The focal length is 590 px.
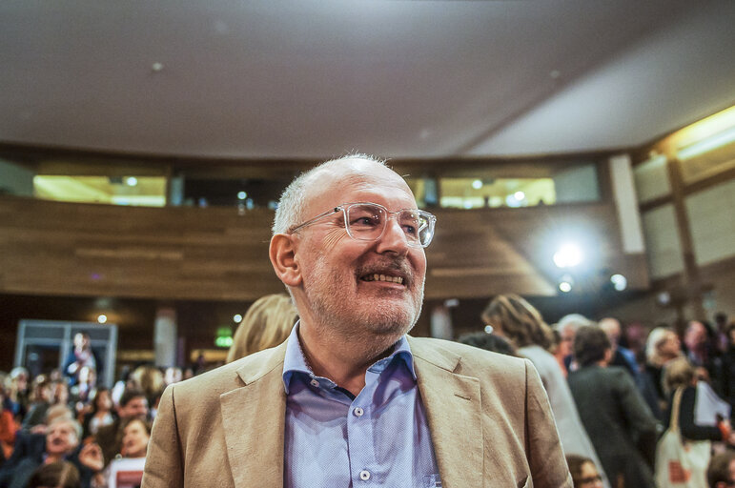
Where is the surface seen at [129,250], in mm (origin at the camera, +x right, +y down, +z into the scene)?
(-3588, 93, 8859)

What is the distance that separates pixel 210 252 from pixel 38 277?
2413 millimetres

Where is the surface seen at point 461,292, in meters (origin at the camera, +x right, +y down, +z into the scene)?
(1.48, 0.75, 9.22)

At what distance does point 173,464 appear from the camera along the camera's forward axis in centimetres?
106

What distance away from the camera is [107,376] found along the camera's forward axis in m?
9.39

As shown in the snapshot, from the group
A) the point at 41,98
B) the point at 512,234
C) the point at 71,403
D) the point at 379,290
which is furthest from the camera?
the point at 512,234

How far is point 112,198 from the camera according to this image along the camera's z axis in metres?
9.23

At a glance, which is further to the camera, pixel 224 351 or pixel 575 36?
pixel 224 351

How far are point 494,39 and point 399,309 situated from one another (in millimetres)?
6163

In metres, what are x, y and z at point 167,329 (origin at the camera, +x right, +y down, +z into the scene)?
(-3.07, 1.31, 9.02)

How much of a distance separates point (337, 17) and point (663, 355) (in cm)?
445

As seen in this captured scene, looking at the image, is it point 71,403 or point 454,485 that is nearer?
point 454,485

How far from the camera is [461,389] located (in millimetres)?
1096

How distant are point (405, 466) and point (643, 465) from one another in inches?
96.7

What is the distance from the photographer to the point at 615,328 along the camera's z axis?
4523 millimetres

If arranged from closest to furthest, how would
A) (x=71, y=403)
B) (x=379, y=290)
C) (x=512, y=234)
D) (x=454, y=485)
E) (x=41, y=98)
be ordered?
(x=454, y=485) → (x=379, y=290) → (x=71, y=403) → (x=41, y=98) → (x=512, y=234)

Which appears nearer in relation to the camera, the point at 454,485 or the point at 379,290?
the point at 454,485

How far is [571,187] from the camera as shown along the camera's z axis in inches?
393

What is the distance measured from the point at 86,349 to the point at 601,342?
21.6 ft

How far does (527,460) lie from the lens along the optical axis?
1.07m

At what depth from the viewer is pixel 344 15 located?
6129 millimetres

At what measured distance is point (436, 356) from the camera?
1173 millimetres

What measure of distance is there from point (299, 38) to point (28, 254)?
5236 millimetres
